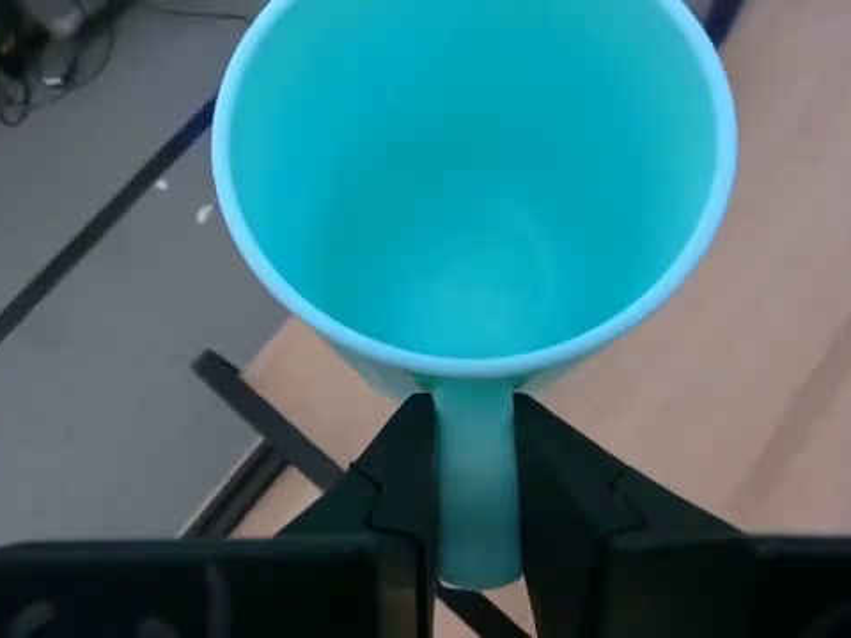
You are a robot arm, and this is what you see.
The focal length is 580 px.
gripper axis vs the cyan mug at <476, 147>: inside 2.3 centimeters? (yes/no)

No.

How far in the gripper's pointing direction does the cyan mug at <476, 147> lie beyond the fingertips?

Depth-wise, along the approach, the cyan mug at <476, 147> lies in front of the fingers by 5.3 centimeters.

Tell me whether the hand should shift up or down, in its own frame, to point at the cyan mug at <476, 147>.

In gripper coordinates, the vertical direction toward the cyan mug at <476, 147> is up.

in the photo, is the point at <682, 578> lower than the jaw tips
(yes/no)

Yes.

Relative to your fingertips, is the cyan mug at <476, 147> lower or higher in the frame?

In the frame, the cyan mug at <476, 147> appears higher than the fingertips.

